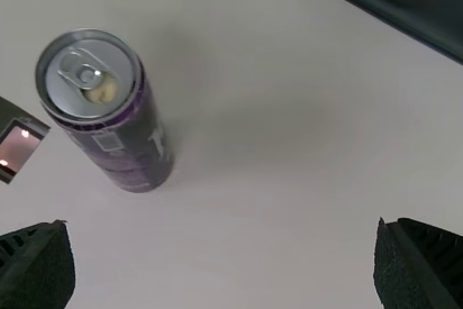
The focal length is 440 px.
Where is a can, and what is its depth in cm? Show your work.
Position in the image: (91, 80)
Opposite edges: (75, 143), (145, 75)
Span in the image = √((145 − 75)² + (143 − 75)²) = 98 px
True span ≈ 5.4 cm
Depth = focal length × true span ÷ span in the image = 440 × 5.4 ÷ 98 = 24.2 cm
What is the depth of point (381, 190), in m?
0.386
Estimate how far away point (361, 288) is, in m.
0.367
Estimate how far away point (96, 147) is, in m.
0.250
